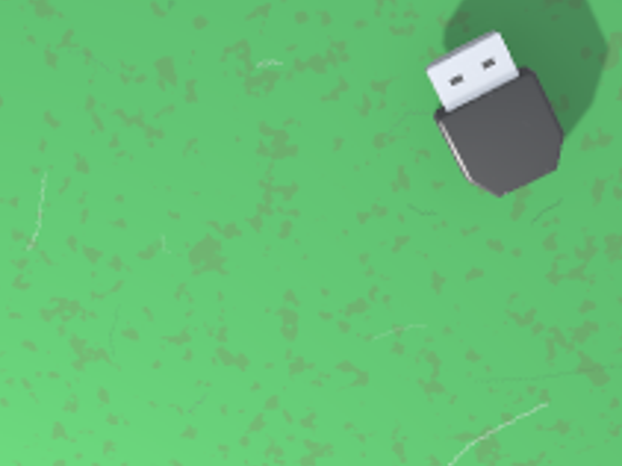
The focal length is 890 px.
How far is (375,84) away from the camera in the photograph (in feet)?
0.56

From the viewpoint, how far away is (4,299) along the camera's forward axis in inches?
7.29

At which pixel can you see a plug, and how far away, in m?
(493, 116), 0.165 m

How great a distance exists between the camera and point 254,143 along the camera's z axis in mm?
174

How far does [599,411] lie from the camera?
19.5cm
